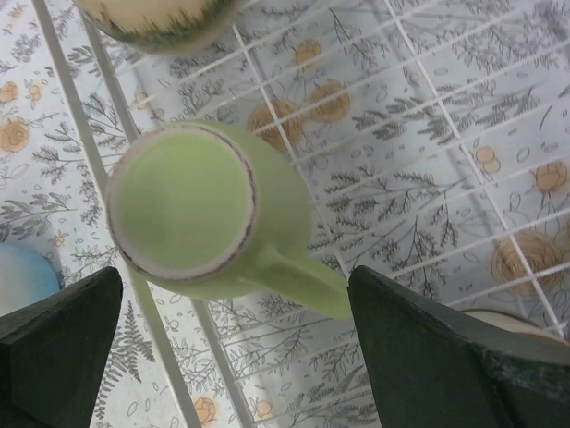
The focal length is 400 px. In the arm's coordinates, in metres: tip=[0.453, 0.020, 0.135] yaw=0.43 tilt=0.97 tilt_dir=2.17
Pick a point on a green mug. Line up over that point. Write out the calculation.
Green mug: at (209, 205)
Spot straight below the gripper: (234, 275)
Error right in the image ≈ -0.003 m
Error up in the image ≈ 0.024 m
Image right, in the arm's axes = (cos(yaw), sin(yaw)) = (cos(0.43), sin(0.43)) = (0.909, 0.417)
Image up, in the arm's axes = (-sin(yaw), cos(yaw)) = (-0.417, 0.909)
Move = error right × image right + error up × image up = -0.003 × (0.909, 0.417) + 0.024 × (-0.417, 0.909) = (-0.013, 0.021) m
Target = tip + move = (0.453, 0.020) + (-0.013, 0.021) = (0.440, 0.041) m
Length of the move = √((-0.013)² + 0.021²) = 0.025 m
Lined up before moving (within 0.02 m)? 0.025 ≥ 0.02, so no
